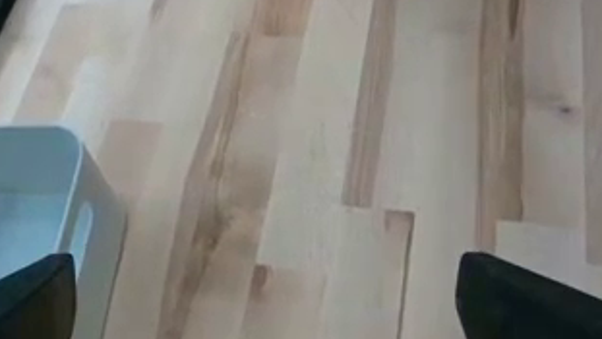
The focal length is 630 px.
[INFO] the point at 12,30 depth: 51.2 centimeters.
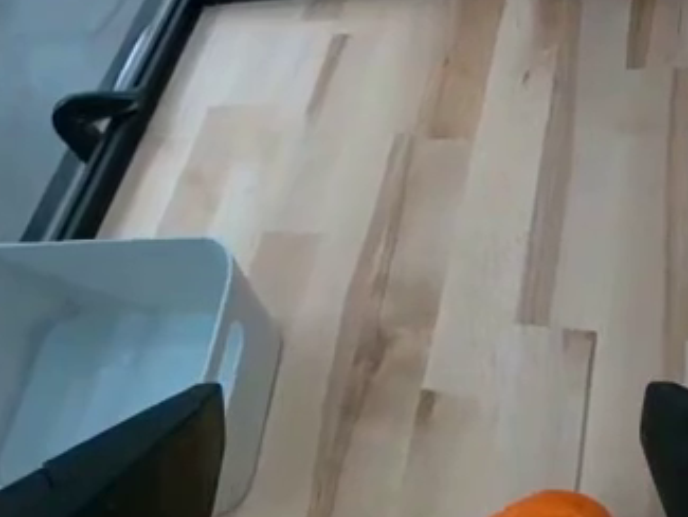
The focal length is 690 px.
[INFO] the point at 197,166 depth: 51.8 centimeters.
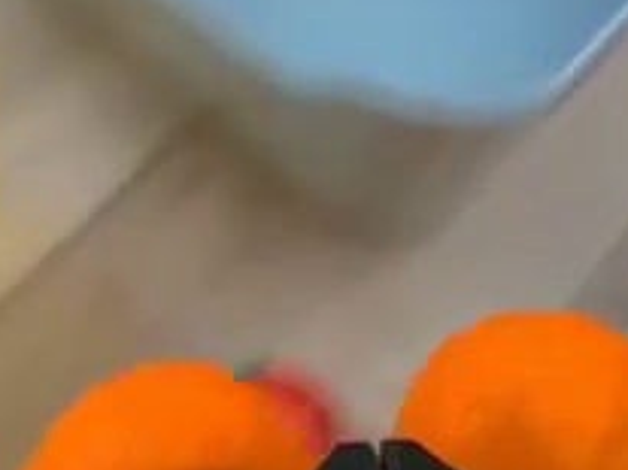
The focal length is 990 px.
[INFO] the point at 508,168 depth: 25.3 centimeters.
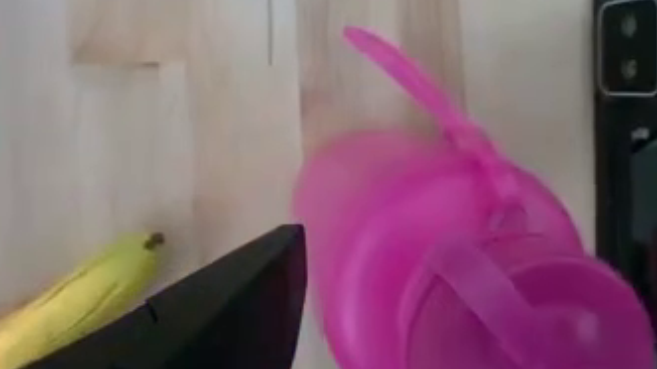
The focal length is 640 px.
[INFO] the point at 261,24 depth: 27.4 centimeters.
